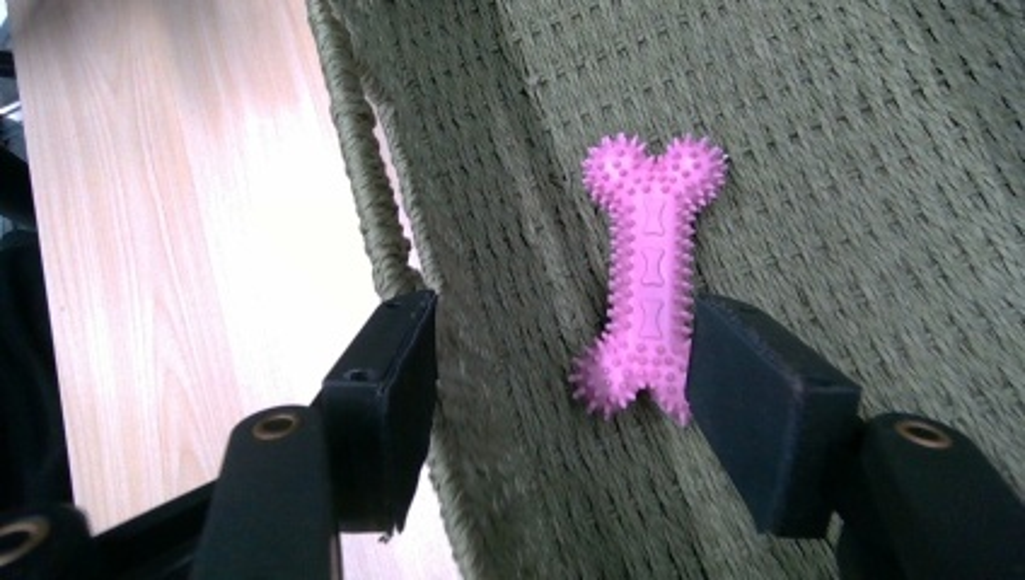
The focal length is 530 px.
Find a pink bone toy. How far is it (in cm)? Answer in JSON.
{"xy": [653, 192], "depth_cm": 21.1}
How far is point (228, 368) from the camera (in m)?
0.27
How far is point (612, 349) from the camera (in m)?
0.20
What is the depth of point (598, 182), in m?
0.22
